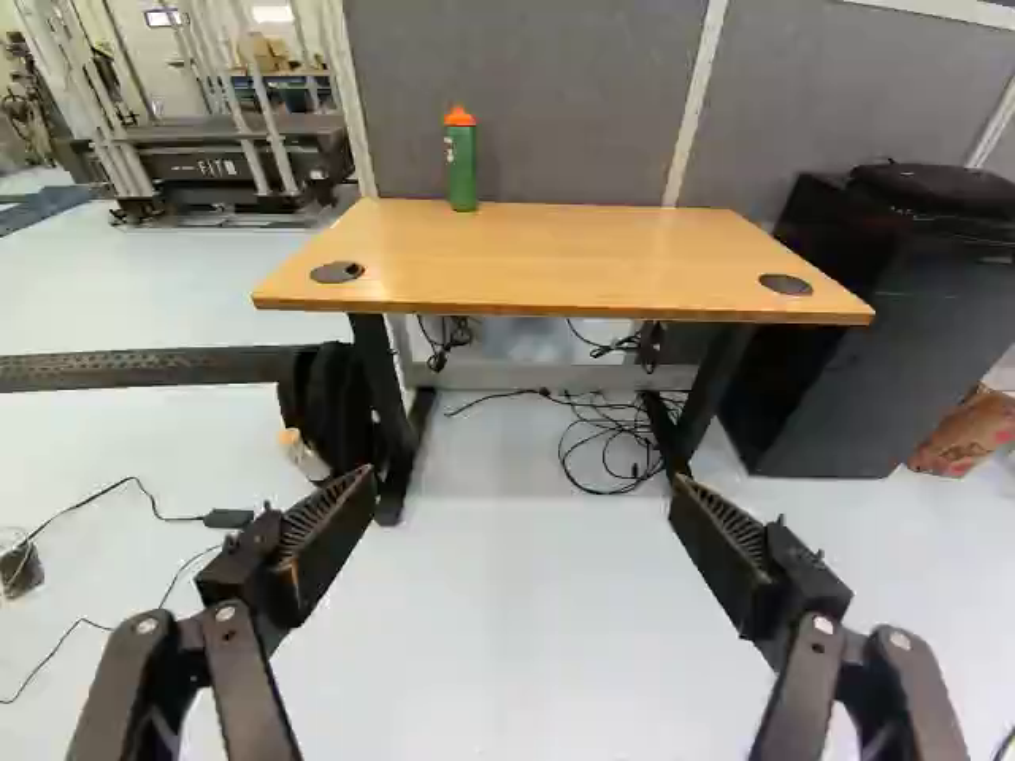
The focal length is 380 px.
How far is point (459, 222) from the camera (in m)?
0.922
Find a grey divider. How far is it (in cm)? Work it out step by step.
Position in the image: (573, 87)
Opposite edges: (362, 102), (682, 102)
Size in the image = 682 − 362 = 320 px
Real size ≈ 80.2 cm
Depth = focal length × real size / size in the image = 380 × 80.2 / 320 = 95.2 cm
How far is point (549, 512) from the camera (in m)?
1.102
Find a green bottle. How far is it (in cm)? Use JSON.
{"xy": [460, 122], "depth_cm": 86.2}
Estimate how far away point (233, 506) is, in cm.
109.1
